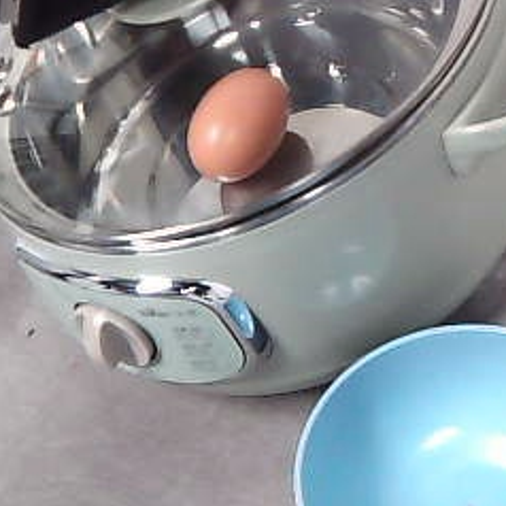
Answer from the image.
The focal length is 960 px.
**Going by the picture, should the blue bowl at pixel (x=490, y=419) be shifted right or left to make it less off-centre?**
left

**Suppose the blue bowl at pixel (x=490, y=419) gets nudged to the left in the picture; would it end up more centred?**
yes

